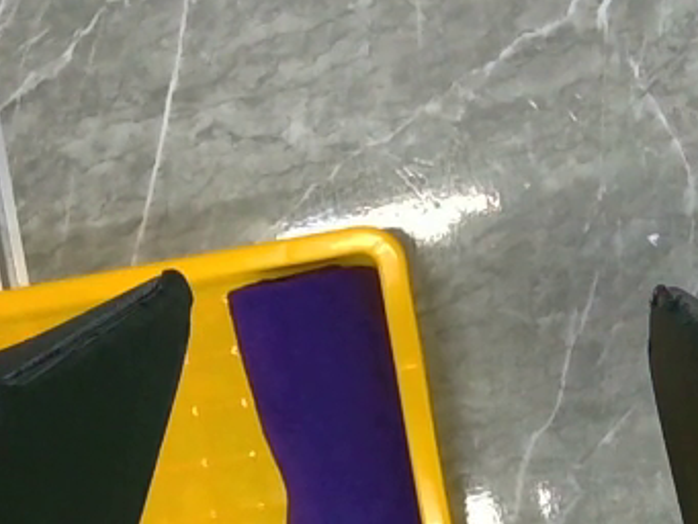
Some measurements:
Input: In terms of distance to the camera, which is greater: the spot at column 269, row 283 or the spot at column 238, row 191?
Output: The spot at column 238, row 191.
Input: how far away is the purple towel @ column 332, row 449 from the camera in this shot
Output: 362 mm.
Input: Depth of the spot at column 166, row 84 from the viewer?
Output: 427 mm.
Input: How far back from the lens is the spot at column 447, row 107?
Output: 405 mm.
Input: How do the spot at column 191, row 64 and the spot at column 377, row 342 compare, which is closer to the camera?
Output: The spot at column 377, row 342.
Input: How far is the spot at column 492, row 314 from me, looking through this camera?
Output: 406 mm.
